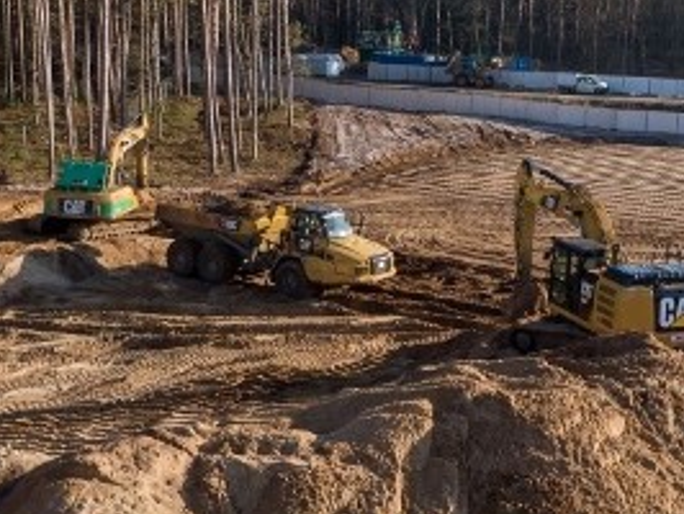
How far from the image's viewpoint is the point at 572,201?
17796 mm

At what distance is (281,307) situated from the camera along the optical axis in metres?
21.8

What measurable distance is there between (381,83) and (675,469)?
185 feet

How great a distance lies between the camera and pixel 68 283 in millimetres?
22934

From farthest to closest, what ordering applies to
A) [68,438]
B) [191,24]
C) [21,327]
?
1. [191,24]
2. [21,327]
3. [68,438]

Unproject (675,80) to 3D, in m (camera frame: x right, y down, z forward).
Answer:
(19.32, -10.26, 62.72)

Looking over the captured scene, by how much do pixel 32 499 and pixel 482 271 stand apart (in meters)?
17.3

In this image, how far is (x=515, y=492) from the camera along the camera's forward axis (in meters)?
8.92

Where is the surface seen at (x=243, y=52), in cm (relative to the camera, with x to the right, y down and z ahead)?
(-443, -938, 5200)

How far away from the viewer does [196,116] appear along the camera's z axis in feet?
163

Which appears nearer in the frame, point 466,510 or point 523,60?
point 466,510

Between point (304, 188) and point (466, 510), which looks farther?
point (304, 188)

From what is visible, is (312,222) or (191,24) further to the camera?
(191,24)

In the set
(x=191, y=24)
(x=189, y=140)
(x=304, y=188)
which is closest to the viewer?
(x=304, y=188)

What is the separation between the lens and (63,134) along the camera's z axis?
44.2 metres

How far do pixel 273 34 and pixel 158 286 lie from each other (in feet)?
97.2

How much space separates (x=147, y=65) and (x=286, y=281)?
28.2 metres

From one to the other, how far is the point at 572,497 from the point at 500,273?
15.9 metres

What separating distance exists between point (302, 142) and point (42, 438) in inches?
1189

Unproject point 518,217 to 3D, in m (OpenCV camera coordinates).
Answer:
(3.08, -0.70, 19.14)

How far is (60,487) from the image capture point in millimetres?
8357

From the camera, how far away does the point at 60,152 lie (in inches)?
1582

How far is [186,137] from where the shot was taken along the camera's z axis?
146 feet
